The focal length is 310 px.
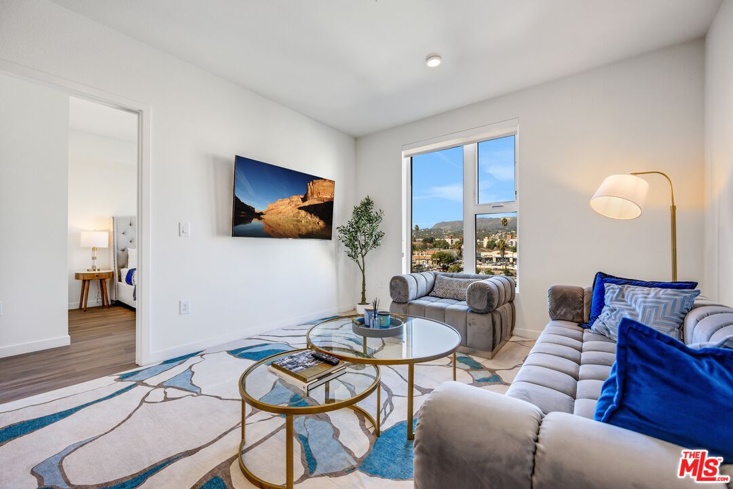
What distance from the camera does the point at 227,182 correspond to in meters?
3.17

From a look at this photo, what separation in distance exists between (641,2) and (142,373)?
443 centimetres

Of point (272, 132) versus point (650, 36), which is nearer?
point (650, 36)

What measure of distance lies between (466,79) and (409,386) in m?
2.87

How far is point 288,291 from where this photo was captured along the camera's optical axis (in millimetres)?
3746

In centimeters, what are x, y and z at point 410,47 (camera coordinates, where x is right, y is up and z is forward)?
(37, 163, 259)

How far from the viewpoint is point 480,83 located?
10.3 ft

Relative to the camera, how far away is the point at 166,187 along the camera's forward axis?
2711 mm

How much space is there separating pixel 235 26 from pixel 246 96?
0.98 m

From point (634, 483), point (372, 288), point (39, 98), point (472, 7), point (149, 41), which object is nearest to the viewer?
point (634, 483)

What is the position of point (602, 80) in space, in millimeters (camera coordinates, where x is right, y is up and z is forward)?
(2174, 1511, 2875)

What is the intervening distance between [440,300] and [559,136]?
201 centimetres

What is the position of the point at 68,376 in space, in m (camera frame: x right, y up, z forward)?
(-2.22, -0.98, 2.32)

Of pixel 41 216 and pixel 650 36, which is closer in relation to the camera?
pixel 650 36

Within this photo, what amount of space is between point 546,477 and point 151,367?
2821 millimetres

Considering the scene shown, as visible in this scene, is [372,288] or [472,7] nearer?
[472,7]

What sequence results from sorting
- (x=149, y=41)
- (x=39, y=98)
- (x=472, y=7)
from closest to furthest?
(x=472, y=7)
(x=149, y=41)
(x=39, y=98)

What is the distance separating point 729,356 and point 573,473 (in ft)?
1.32

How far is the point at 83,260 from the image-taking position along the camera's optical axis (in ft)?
15.7

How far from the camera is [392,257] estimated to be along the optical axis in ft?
14.2

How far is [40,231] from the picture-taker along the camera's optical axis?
3.01 m

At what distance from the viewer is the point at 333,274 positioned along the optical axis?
4.34m

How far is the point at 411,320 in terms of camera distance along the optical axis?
2336mm
